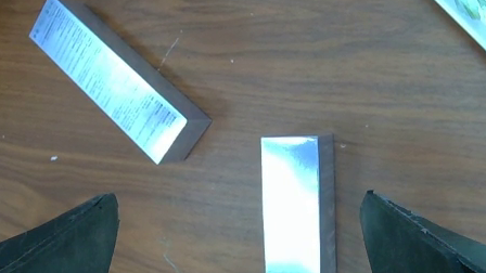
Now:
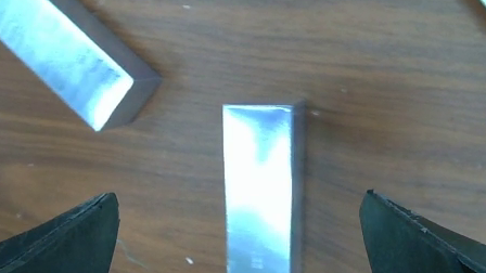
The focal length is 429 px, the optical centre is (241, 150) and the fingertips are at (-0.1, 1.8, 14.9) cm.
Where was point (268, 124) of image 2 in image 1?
[298, 153]
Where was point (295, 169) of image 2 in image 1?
[323, 193]
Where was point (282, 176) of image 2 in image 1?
[311, 199]
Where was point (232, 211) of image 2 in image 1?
[269, 231]
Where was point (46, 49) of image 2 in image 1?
[118, 97]
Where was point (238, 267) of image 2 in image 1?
out of view
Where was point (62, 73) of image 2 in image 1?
[130, 116]
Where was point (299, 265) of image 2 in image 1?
out of view
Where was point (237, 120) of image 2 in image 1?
[271, 150]
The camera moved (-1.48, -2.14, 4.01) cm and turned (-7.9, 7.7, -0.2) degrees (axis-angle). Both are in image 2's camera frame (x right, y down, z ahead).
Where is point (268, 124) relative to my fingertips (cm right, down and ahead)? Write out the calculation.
In image 1: (298, 153)
Lens distortion: small
With the camera's turn undone = (298, 153) rotated by (7.9, -7.7, 0.2) degrees = (240, 94)
Parallax in y = 94 − 124 = -30 px
Pixels from centre = 94 − 150 = -56 px
Depth = (focal length × move down − pixels from centre × move ahead) ÷ parallax = (429 × (-2.14) − (-56) × 4.01) ÷ (-30) = (-918.06 − (-224.56)) ÷ (-30) = -693.5 ÷ (-30) = 23.1 cm
Right of the camera = (x − centre x) × depth ÷ focal length = (268 − 241) × 23.1 ÷ 429 = 1.5 cm
Down from the camera = (y − centre y) × depth ÷ focal length = (124 − 150) × 23.1 ÷ 429 = -1.4 cm
Offset = (right, down, depth) − fingertips = (1.5, -1.4, 23.1) − (-0.1, 1.8, 14.9) = (1.6, -3.2, 8.2) cm
Would the fingertips close on that exact spot? no
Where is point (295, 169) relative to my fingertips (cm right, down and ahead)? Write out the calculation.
In image 1: (323, 193)
Lens distortion: small
With the camera's turn undone = (323, 193) rotated by (7.9, -7.7, 0.2) degrees = (264, 134)
Parallax in y = 134 − 169 = -35 px
Pixels from centre = 134 − 150 = -16 px
Depth = (focal length × move down − pixels from centre × move ahead) ÷ parallax = (429 × (-2.14) − (-16) × 4.01) ÷ (-35) = (-918.06 − (-64.16)) ÷ (-35) = -853.9 ÷ (-35) = 24.4 cm
Right of the camera = (x − centre x) × depth ÷ focal length = (295 − 241) × 24.4 ÷ 429 = 3.1 cm
Down from the camera = (y − centre y) × depth ÷ focal length = (169 − 150) × 24.4 ÷ 429 = 1.1 cm
Offset = (right, down, depth) − fingertips = (3.1, 1.1, 24.4) − (-0.1, 1.8, 14.9) = (3.2, -0.7, 9.5) cm
Would the fingertips close on that exact spot? no
